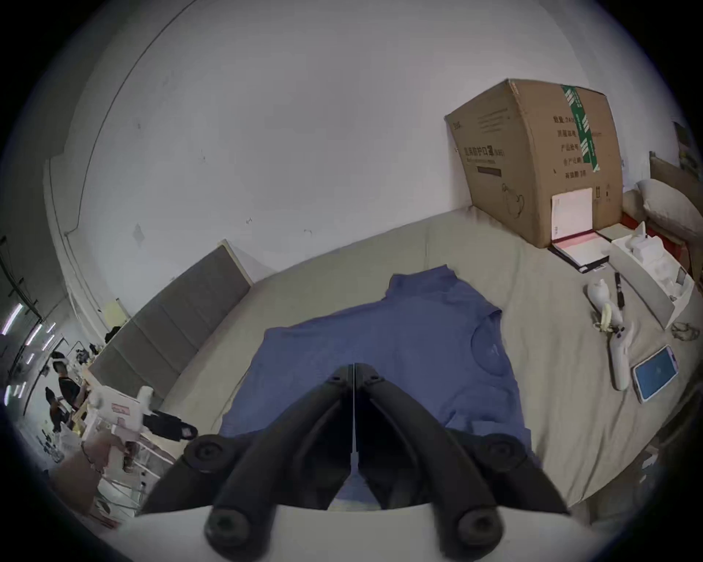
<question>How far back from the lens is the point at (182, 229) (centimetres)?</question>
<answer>126.6 centimetres.</answer>
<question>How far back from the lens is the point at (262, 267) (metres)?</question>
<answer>1.352 metres.</answer>
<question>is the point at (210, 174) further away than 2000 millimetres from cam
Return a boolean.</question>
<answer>False</answer>
